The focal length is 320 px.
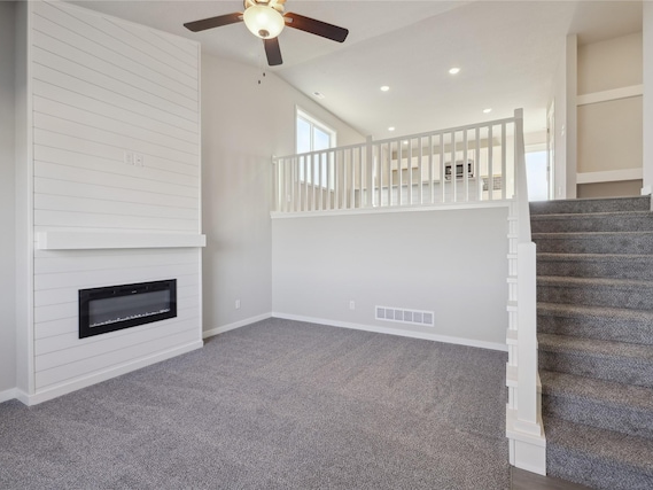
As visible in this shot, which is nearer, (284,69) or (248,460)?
(248,460)

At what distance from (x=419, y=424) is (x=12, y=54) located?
4027mm

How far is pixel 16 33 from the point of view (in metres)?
2.51

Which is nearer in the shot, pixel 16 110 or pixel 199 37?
pixel 16 110

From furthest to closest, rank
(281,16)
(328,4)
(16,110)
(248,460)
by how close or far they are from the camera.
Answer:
1. (328,4)
2. (16,110)
3. (281,16)
4. (248,460)

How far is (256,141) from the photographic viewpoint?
473 centimetres

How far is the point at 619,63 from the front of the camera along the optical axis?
4348mm

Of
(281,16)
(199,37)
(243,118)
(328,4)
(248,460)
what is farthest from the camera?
(243,118)

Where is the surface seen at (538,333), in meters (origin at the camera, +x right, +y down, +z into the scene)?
(1.48, 0.61, 2.19)

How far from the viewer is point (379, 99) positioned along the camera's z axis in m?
5.88

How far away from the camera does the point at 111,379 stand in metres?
2.81

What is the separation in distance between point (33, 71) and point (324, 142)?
4780 mm

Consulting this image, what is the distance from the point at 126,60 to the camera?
2.96 metres

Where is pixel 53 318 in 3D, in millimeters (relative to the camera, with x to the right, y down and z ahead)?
(-2089, 563, 2507)

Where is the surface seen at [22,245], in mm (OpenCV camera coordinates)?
(-2296, 1, 2480)

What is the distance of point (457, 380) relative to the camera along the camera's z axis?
2.71 metres

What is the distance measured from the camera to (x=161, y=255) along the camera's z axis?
3.24 meters

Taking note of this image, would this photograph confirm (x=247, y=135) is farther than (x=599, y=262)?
Yes

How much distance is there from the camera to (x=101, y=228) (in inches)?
110

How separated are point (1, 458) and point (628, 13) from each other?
7170 mm

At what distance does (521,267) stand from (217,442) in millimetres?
1963

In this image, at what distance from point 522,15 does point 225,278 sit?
4.77 metres

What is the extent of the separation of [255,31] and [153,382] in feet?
9.25
